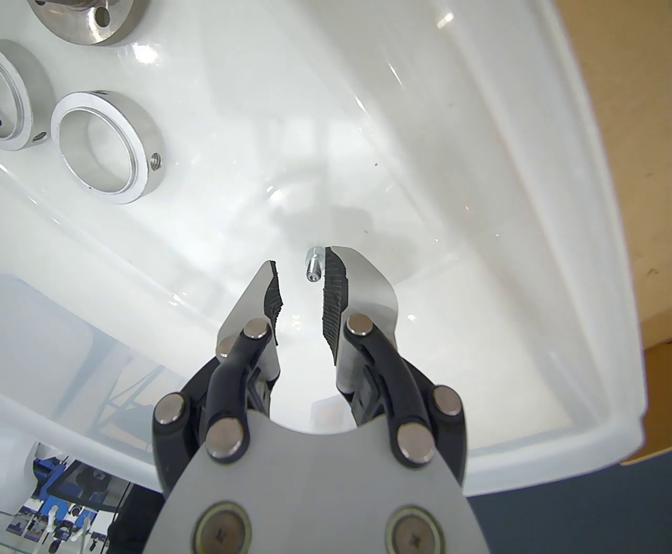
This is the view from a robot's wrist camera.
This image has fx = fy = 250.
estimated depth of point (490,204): 117 millimetres
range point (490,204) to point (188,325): 217 millimetres
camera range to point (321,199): 126 millimetres
